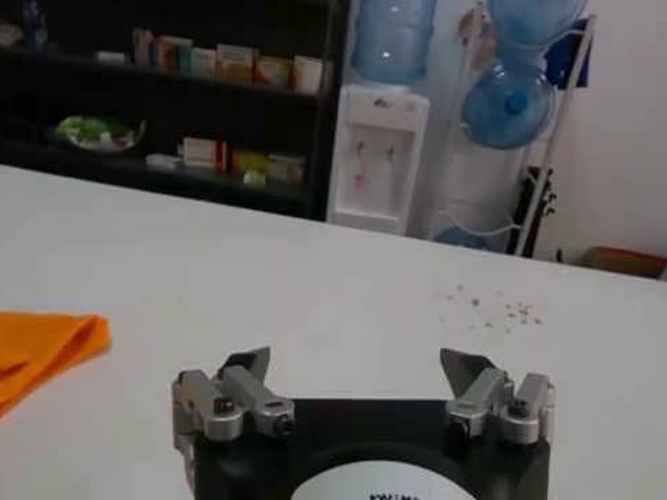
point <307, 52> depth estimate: 1.73 m
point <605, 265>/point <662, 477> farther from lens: point <605, 265>
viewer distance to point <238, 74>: 1.71 m
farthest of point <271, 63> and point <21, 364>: point <271, 63>
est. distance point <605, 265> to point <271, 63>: 1.57 m
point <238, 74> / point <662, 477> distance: 1.72 m
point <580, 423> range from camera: 0.37 m
